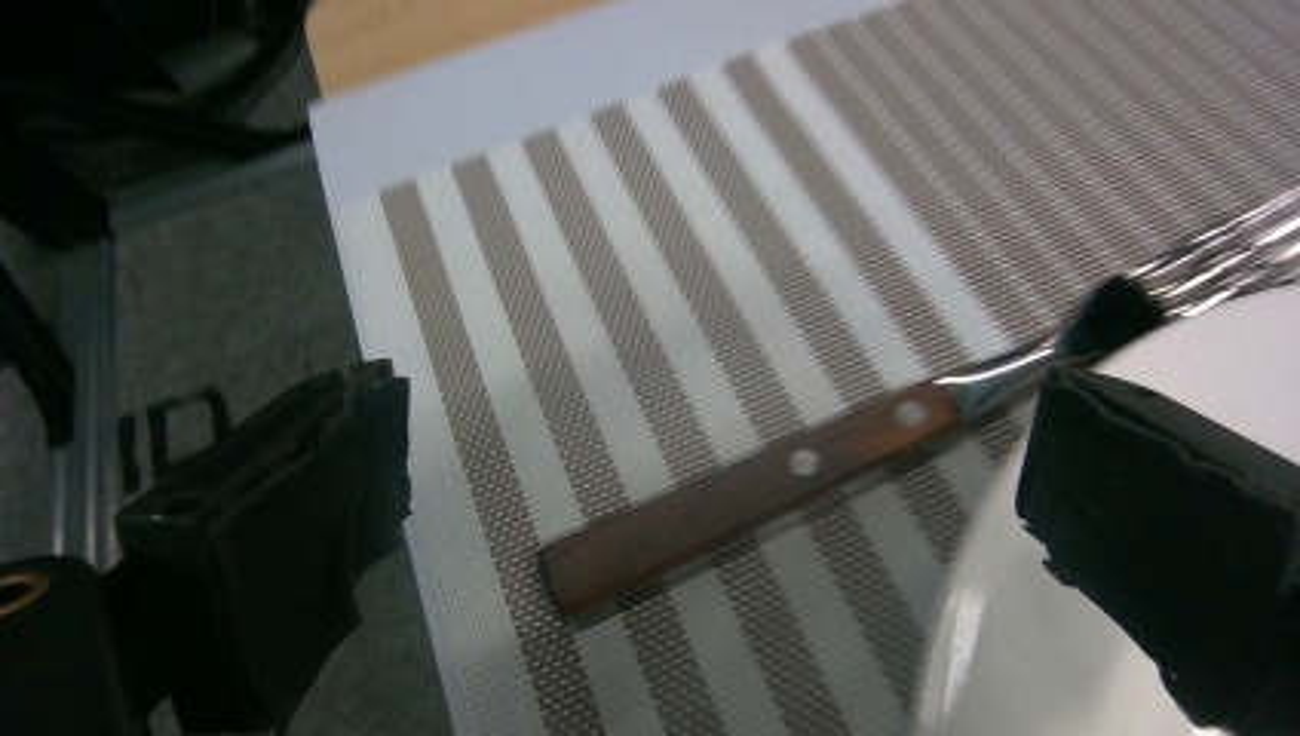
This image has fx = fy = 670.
**Question:** Say the white plate at (1034, 667) is blown rightward. Does it drift toward the middle or the edge of the image?
**Answer:** the edge

**Question:** Measuring x from the photo's centre, increasing to the left, is the white plate at (1034, 667)'s horizontal error negative or positive?
**Answer:** negative

